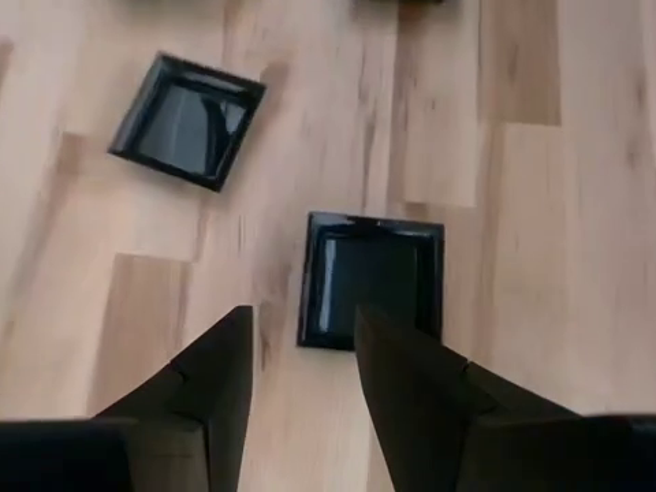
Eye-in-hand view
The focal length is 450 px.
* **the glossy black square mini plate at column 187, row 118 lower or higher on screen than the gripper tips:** higher
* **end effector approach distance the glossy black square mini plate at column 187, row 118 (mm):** 147
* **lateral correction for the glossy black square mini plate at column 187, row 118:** left
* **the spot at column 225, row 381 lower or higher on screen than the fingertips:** lower
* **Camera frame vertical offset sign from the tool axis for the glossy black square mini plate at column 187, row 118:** up
